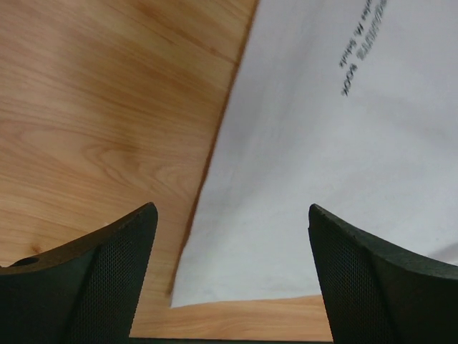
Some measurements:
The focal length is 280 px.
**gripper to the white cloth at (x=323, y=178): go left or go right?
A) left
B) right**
B

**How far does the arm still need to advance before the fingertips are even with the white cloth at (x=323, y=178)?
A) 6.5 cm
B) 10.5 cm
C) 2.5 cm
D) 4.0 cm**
A

